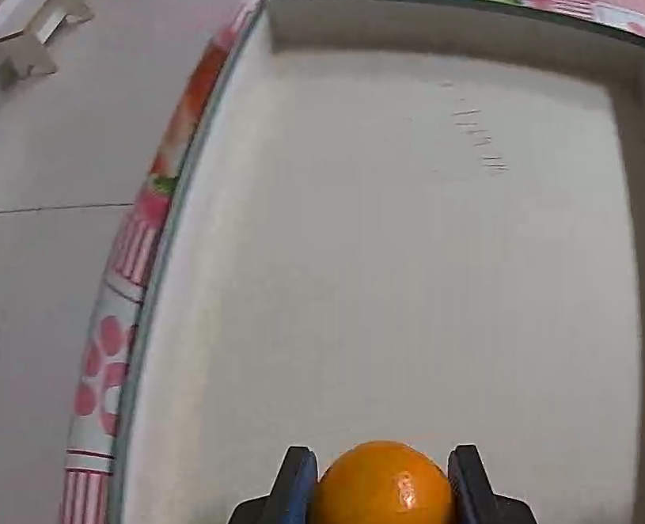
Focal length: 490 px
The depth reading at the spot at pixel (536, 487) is 0.152 m.
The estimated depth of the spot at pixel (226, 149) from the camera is 0.206 m.
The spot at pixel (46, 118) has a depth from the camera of 1.147 m.
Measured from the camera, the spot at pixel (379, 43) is 0.247 m away.
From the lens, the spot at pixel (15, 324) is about 0.882 m away.
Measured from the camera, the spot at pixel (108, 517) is 0.148 m away.
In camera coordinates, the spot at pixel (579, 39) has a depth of 0.212 m.
